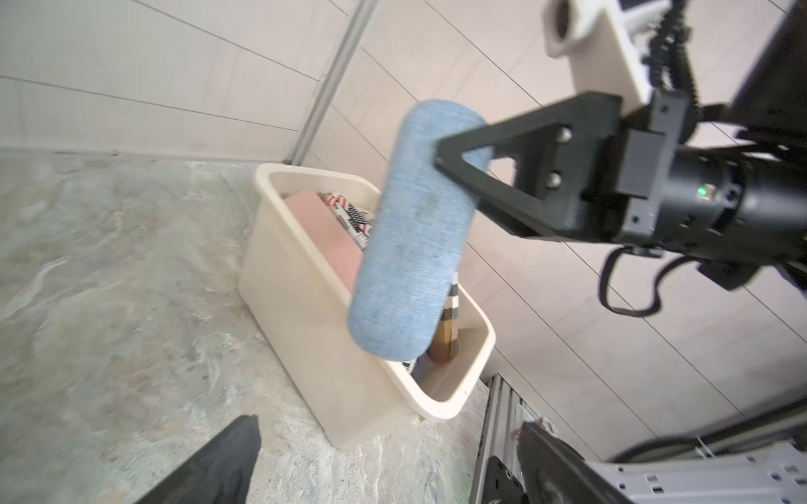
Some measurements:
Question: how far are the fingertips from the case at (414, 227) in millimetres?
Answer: 99

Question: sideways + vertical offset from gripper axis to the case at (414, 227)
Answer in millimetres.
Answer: right by 13, up by 32

